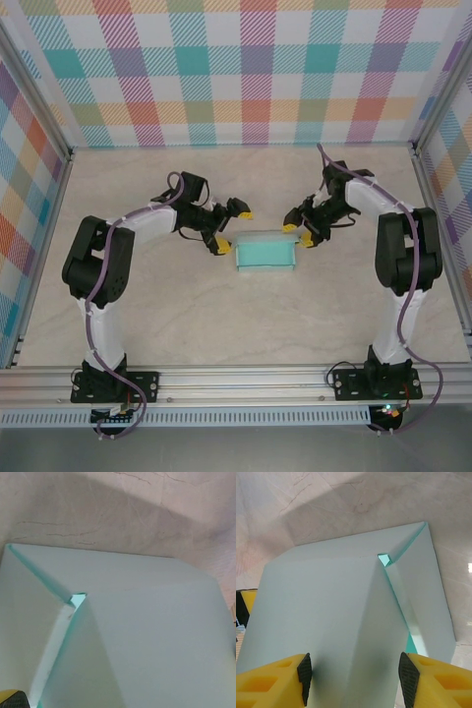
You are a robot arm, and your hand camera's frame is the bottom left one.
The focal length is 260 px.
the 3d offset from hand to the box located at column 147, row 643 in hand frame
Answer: left by 0.2 inches, up by 0.4 inches, forward by 0.8 inches
